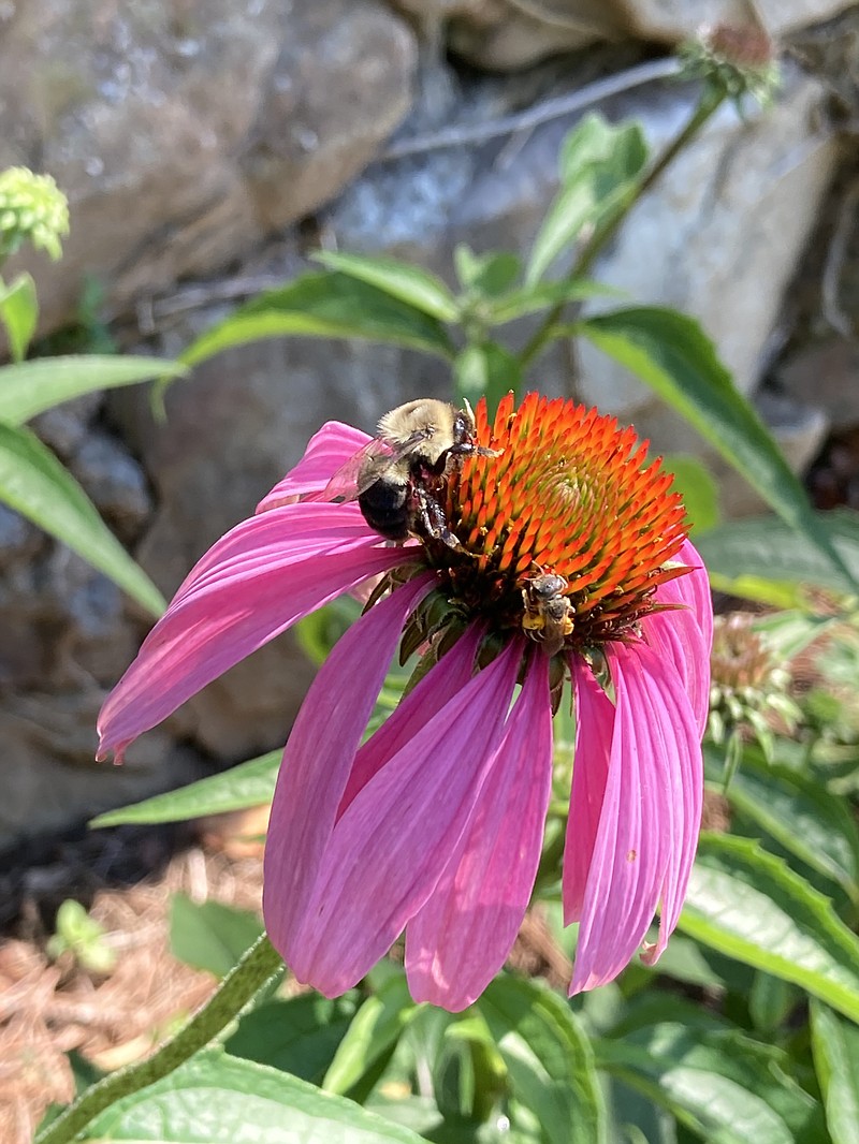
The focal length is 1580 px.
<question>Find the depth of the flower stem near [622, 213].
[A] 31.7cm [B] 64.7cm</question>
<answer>[A] 31.7cm</answer>
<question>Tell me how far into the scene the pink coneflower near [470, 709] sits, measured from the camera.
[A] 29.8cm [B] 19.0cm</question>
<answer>[B] 19.0cm</answer>
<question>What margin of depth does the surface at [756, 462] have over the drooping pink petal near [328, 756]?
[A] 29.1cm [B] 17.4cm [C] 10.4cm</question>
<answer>[C] 10.4cm</answer>
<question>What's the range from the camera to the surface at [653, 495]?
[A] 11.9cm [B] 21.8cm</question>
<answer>[B] 21.8cm</answer>
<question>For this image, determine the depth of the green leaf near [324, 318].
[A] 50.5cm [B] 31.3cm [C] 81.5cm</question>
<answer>[B] 31.3cm</answer>
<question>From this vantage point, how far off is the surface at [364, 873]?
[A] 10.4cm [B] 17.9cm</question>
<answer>[B] 17.9cm</answer>
